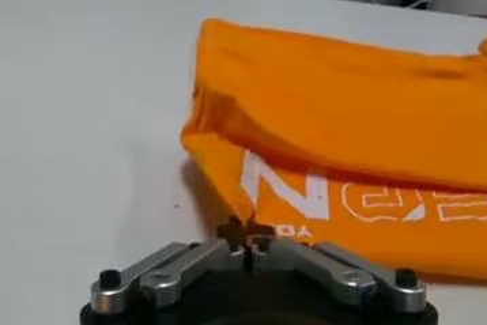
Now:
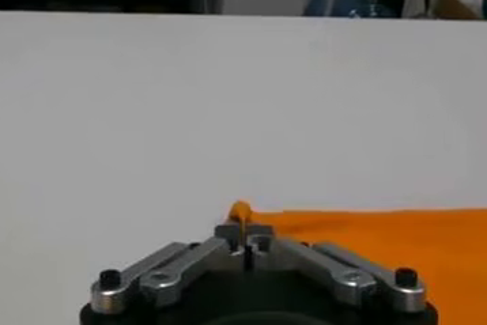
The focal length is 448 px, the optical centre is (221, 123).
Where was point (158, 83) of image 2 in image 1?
[172, 17]
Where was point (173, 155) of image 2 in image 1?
[174, 50]
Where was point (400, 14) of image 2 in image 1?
hidden
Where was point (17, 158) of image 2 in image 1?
[77, 40]
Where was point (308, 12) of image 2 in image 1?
hidden
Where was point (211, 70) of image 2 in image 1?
[211, 14]
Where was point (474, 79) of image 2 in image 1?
[403, 41]
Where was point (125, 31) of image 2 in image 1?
out of view
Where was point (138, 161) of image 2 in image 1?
[151, 50]
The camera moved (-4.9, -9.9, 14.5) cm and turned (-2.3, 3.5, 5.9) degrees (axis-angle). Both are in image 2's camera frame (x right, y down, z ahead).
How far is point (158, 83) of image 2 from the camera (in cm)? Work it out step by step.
In image 1: (172, 17)
Lens distortion: small
With the camera's turn undone = (172, 17) rotated by (2.3, -3.5, -5.9) degrees = (132, 4)
Parallax in y = 4 - 83 = -79 px
Pixels from centre = 4 - 123 = -119 px
Depth = (focal length * move down - pixels from centre * move ahead) / parallax = (448 * (-9.9) - (-119) * 14.5) / (-79) = (-4435.2 - (-1725.5)) / (-79) = -2709.7 / (-79) = 34.3 cm
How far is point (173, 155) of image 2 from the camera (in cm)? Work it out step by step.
In image 1: (174, 50)
Lens distortion: small
With the camera's turn undone = (174, 50) rotated by (2.3, -3.5, -5.9) degrees = (137, 37)
Parallax in y = 37 - 155 = -118 px
Pixels from centre = 37 - 123 = -86 px
Depth = (focal length * move down - pixels from centre * move ahead) / parallax = (448 * (-9.9) - (-86) * 14.5) / (-118) = (-4435.2 - (-1247)) / (-118) = -3188.2 / (-118) = 27.0 cm
